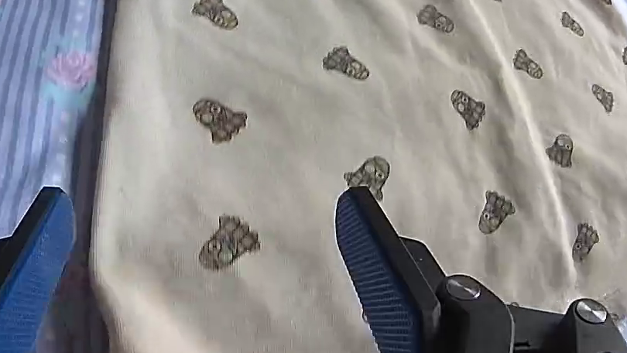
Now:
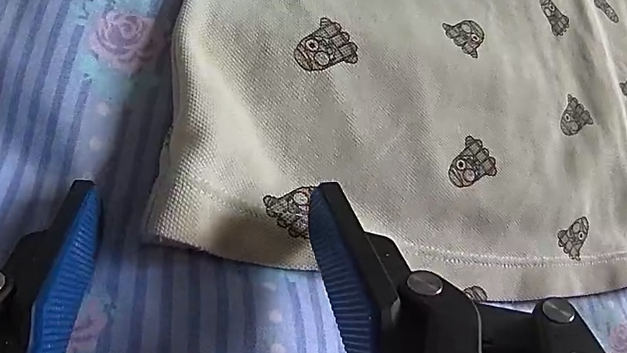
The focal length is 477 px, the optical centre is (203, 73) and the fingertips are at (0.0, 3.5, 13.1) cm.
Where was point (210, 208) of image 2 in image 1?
out of view
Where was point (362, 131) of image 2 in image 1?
[275, 304]
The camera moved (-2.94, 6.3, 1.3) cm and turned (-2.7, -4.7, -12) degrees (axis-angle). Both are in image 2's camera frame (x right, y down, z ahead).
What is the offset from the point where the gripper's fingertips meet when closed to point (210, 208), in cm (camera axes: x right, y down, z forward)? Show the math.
In image 1: out of view, so can't triangulate
Depth ≈ 11.1 cm
Right of the camera = (x - centre x) × depth / focal length = (210 - 203) × 11.1 / 477 = 0.2 cm
Down from the camera = (y - centre y) × depth / focal length = (208 - 73) × 11.1 / 477 = 3.1 cm
From the fingertips = (right, down, depth) - fingertips = (0.2, 3.1, 11.1) - (0.0, 3.5, 13.1) = (0.2, -0.4, -2.0) cm
Between the fingers? yes
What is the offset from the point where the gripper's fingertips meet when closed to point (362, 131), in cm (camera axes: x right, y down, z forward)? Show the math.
In image 1: (275, 304)
Lens distortion: too large to triangulate
Depth ≈ 13.8 cm
Right of the camera ≈ 4.8 cm
Down from the camera ≈ 1.8 cm
From the fingertips = (right, down, depth) - fingertips = (4.8, 1.8, 13.8) - (0.0, 3.5, 13.1) = (4.8, -1.7, 0.7) cm
Between the fingers? maybe
